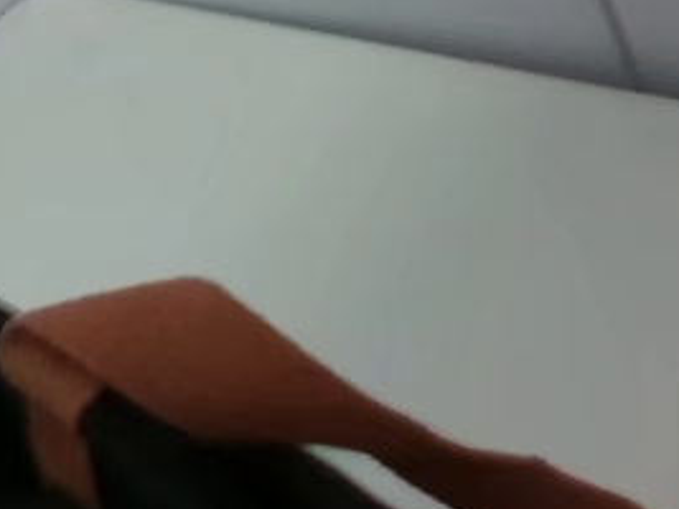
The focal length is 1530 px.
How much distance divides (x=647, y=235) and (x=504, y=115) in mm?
99

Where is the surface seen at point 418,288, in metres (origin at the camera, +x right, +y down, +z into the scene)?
(0.029, 0.012, 0.565)

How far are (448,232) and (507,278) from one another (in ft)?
0.12

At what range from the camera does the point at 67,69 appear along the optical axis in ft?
2.59

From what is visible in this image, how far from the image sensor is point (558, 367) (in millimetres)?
513

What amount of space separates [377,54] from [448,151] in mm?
86

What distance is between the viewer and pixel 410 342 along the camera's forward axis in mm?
548

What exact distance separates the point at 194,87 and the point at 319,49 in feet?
0.21

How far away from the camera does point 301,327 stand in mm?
577

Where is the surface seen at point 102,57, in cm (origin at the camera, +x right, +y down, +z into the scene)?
(-12.1, -10.1, 78.2)

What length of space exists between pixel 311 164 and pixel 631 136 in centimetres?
13.7

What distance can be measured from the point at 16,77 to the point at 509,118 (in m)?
0.31

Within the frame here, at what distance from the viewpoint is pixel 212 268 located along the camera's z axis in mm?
622

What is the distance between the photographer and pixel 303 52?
0.71 metres

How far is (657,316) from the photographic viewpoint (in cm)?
51.1

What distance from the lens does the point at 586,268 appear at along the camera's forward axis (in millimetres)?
539

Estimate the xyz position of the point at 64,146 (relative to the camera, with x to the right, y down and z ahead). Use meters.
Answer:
(-0.133, -0.052, 0.736)

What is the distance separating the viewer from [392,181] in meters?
0.61
